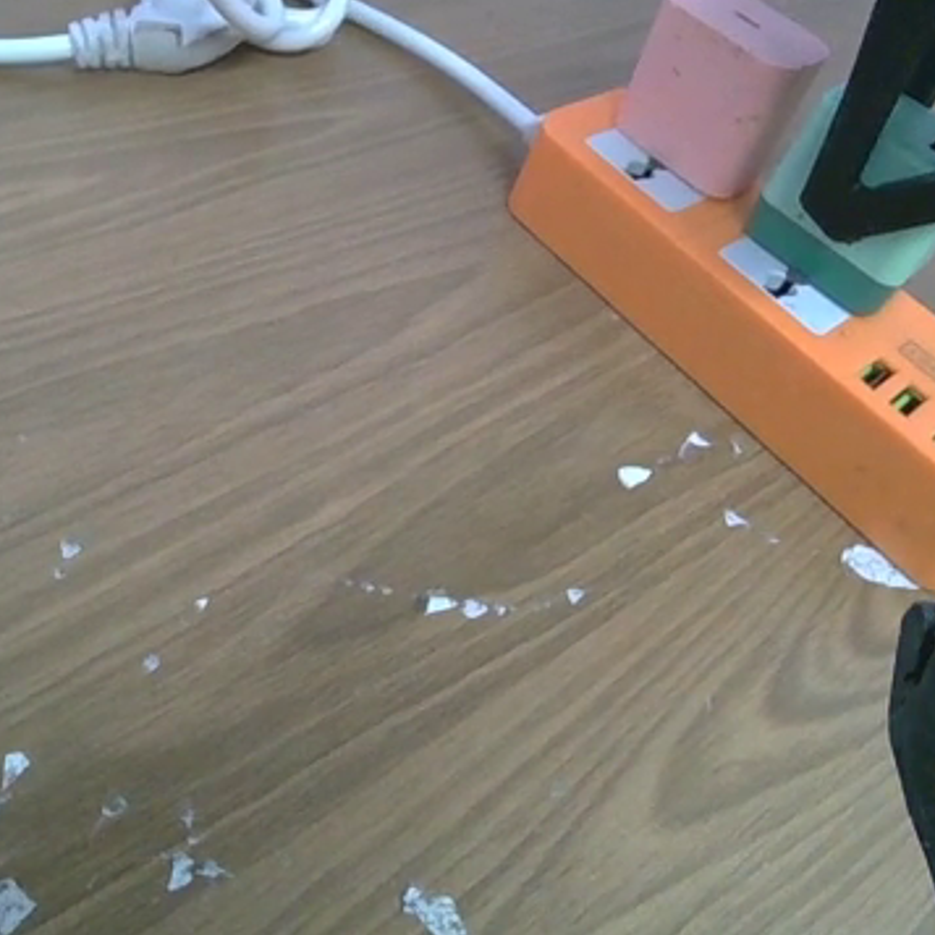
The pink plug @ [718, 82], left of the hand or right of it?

right

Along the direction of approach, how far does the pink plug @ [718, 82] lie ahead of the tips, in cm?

18.6

